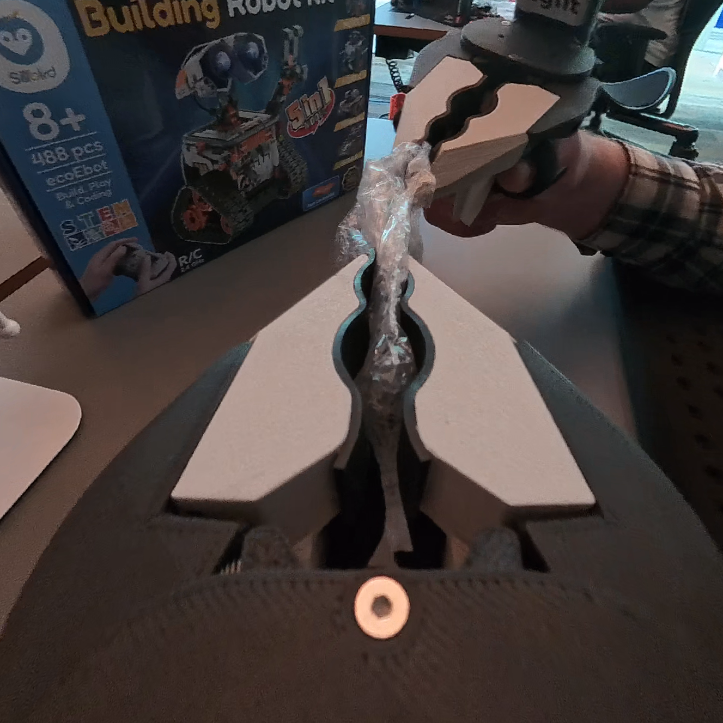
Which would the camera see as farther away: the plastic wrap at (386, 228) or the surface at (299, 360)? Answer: the plastic wrap at (386, 228)
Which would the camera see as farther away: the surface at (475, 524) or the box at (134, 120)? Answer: the box at (134, 120)
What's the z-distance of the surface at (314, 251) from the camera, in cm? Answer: about 42.3 centimeters
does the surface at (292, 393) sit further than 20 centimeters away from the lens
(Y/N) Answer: N
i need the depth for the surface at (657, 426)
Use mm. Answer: about 274 millimeters
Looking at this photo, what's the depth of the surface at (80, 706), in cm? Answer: about 4.9 centimeters
